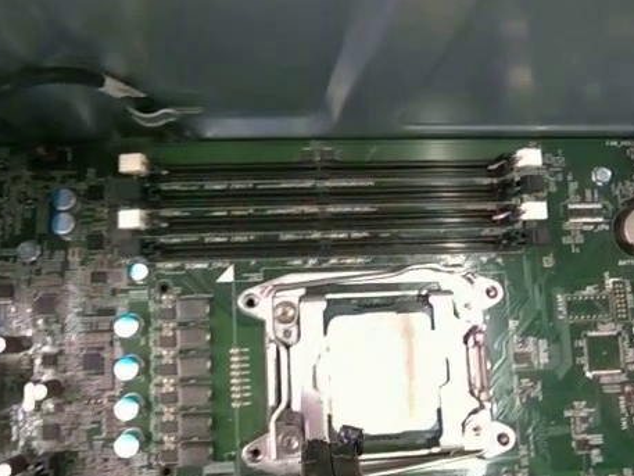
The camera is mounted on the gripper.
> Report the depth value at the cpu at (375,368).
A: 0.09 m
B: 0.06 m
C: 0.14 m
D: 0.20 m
D
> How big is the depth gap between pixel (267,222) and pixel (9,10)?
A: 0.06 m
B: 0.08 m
B
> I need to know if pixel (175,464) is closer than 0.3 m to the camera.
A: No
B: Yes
B
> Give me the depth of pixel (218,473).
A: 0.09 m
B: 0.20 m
B
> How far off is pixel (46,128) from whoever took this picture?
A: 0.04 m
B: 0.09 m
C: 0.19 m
C
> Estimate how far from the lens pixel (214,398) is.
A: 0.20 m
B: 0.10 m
A
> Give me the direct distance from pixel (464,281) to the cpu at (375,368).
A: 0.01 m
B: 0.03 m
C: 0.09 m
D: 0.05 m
D
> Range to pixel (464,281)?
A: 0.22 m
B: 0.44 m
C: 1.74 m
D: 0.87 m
A
